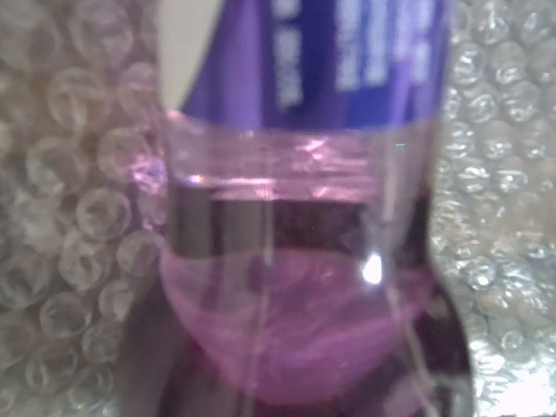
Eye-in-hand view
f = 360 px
Prompt: Estimate the true distance between the point at column 524, row 109 and the point at column 544, row 9. (in centimeters) Return JSON.
Response: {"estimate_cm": 2.5}

Prompt: Estimate the true distance between the point at column 471, row 175 and the point at column 524, row 15. (in centimeters) Return JSON.
Response: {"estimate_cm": 4.2}

Prompt: Estimate the true distance between the point at column 26, row 325 and the point at column 126, row 203. (in centimeters) Return JSON.
Response: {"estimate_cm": 3.0}

Prompt: Distance from camera: which is greater, the point at column 471, row 175 or the point at column 26, row 325? Return JSON.
Response: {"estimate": "point at column 471, row 175"}

